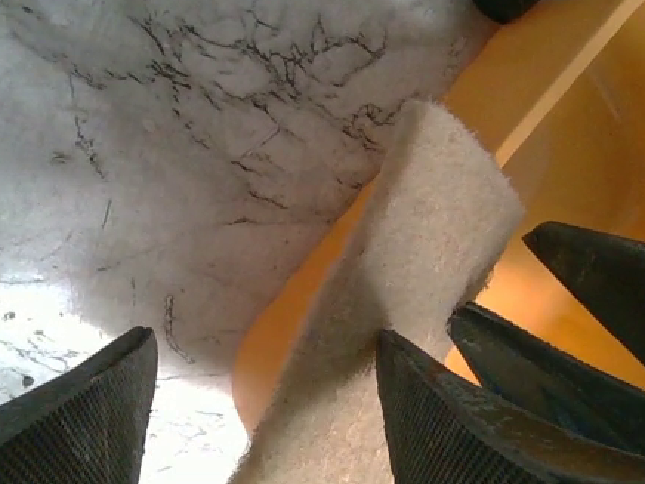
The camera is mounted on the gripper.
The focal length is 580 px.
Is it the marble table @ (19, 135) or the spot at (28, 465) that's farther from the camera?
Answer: The marble table @ (19, 135), it's more distant.
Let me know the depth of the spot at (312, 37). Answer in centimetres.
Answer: Estimated at 20.8 centimetres.
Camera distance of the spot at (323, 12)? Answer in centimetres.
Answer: I'd estimate 20.7 centimetres.
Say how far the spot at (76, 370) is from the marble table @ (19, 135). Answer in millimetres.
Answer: I'd say 99 millimetres.
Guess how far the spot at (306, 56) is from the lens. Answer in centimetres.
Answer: Roughly 20.9 centimetres.
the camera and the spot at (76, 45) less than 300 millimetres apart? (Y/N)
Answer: Y
